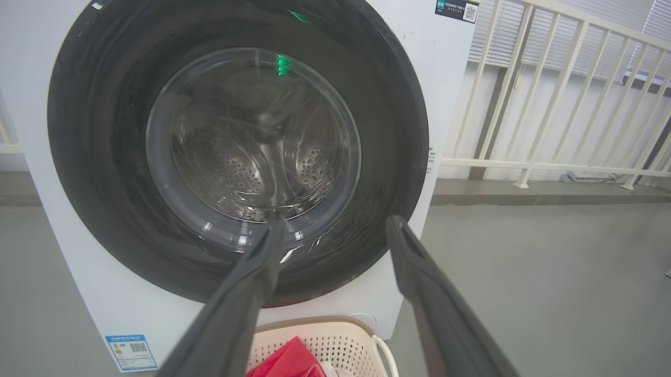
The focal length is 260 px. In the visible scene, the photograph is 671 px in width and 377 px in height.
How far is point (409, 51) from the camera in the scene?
31.2cm

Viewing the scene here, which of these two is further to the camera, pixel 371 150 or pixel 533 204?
pixel 533 204

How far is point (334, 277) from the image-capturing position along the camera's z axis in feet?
1.430

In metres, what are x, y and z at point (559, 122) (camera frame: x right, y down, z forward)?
(1.237, -0.432, 1.368)

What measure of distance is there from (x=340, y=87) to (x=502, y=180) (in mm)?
1548

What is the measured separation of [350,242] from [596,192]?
1905 mm

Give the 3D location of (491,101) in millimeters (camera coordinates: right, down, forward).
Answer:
(814, -523, 1319)

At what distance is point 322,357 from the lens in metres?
0.527

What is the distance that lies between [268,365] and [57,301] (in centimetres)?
52.7

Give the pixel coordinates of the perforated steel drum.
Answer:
(252,172)

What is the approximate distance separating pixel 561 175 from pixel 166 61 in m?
2.028

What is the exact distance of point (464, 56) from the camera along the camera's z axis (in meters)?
0.314

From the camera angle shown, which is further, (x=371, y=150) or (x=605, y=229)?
(x=605, y=229)

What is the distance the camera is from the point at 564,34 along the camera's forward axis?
1.159 metres

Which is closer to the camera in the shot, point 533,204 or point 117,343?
point 117,343

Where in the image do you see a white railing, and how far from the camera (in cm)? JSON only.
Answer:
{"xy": [550, 104], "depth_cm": 130.2}

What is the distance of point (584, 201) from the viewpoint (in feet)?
4.986

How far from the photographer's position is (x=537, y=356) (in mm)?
692

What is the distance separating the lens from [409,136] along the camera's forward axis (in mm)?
354
